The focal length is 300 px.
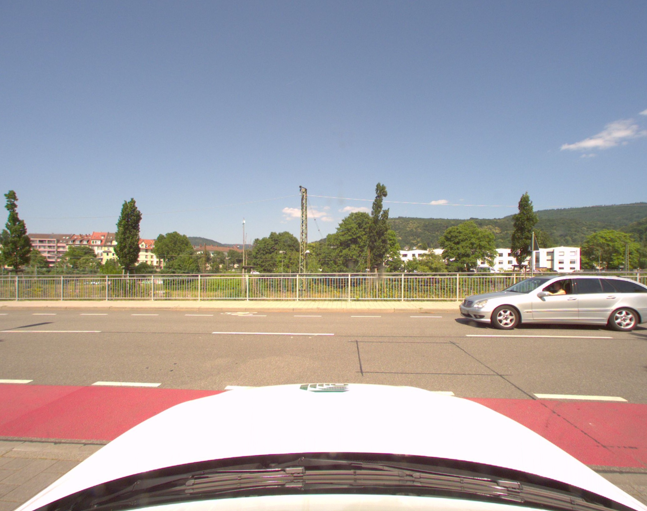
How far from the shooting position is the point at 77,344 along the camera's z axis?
20.6 ft

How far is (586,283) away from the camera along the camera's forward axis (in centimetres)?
770

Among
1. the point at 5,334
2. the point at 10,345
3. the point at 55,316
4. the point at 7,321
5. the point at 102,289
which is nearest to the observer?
the point at 10,345

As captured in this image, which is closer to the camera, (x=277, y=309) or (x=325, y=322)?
(x=325, y=322)

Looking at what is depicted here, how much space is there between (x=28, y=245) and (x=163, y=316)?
1428 centimetres

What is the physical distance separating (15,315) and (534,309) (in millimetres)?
17070

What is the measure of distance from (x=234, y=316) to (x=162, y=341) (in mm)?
3835

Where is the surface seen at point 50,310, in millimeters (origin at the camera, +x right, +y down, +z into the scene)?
(-11376, 2298, 12264)

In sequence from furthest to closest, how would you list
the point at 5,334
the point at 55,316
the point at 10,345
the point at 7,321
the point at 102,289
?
1. the point at 102,289
2. the point at 55,316
3. the point at 7,321
4. the point at 5,334
5. the point at 10,345

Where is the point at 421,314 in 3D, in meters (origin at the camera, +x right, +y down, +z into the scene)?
(3.44, 2.08, 10.56)

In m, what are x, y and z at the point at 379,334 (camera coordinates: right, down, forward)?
(1.32, 1.83, 6.99)

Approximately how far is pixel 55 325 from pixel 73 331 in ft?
5.42

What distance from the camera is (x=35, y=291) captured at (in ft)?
58.0

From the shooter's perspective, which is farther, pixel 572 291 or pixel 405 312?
pixel 405 312

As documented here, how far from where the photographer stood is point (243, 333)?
7126 mm

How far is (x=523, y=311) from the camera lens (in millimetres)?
7614

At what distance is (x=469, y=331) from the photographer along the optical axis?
23.9 feet

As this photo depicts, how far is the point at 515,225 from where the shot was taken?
50.1ft

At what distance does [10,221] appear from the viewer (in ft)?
57.2

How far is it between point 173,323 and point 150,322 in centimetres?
92

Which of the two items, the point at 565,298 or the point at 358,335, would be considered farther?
the point at 565,298

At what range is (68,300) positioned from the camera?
49.9 feet

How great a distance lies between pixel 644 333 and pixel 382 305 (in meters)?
7.38
